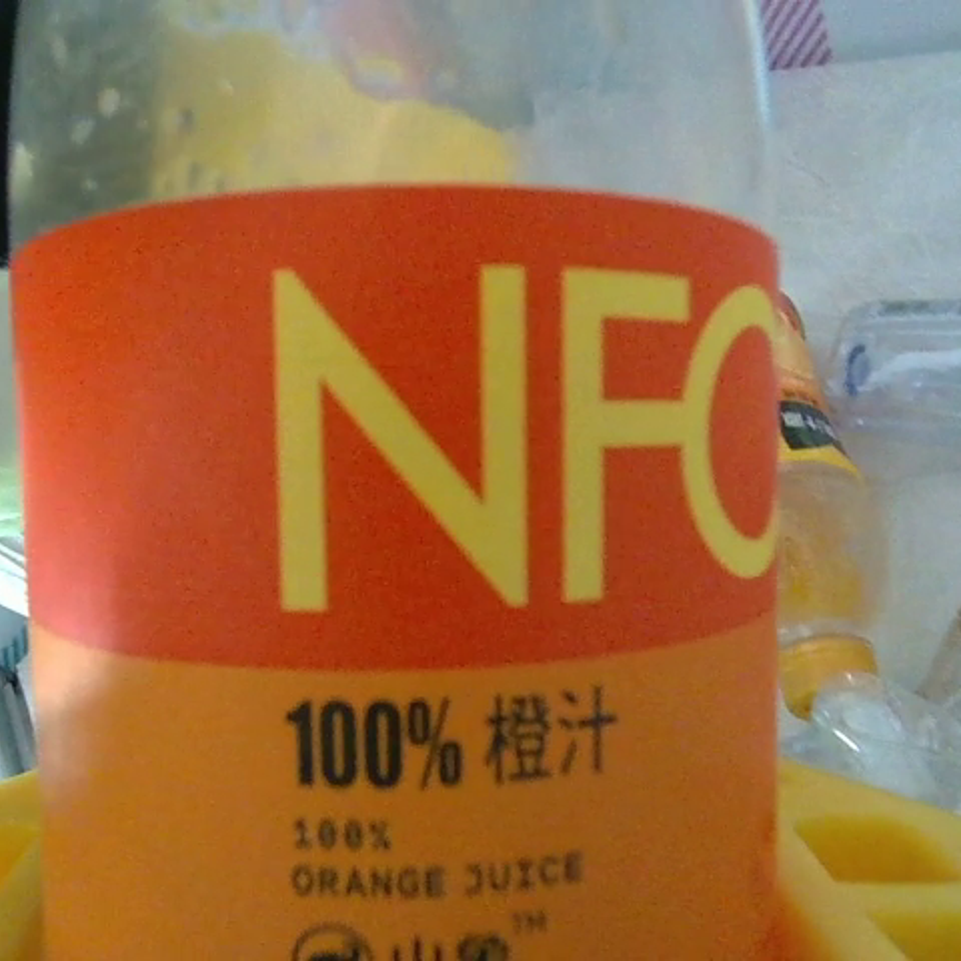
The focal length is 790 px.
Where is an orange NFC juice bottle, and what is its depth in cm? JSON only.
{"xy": [393, 281], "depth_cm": 4.6}
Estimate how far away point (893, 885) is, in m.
0.058
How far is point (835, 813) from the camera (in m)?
0.069
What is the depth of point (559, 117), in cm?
5.5
